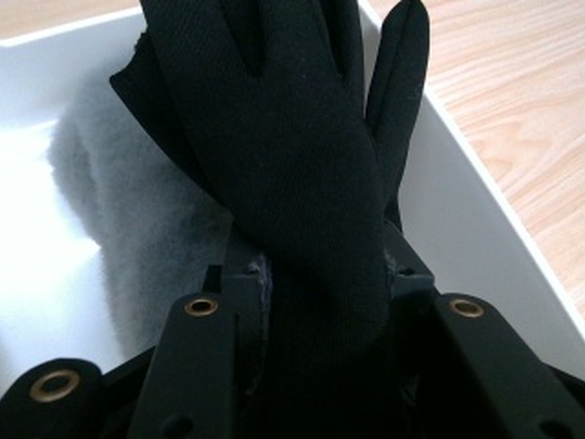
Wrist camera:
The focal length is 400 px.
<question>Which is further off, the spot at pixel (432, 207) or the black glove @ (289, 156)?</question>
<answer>The spot at pixel (432, 207).</answer>
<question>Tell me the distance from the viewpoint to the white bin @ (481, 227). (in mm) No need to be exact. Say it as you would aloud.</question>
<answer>One hundred fifty-eight millimetres.</answer>
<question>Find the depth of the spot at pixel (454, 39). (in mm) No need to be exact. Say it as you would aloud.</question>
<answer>Three hundred one millimetres.</answer>
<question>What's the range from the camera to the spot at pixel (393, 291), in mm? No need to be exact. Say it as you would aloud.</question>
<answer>Eighty millimetres.</answer>
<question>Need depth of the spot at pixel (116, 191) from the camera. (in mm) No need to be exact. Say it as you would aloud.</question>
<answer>Two hundred six millimetres.</answer>
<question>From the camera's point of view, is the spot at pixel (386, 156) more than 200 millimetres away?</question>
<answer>No.</answer>
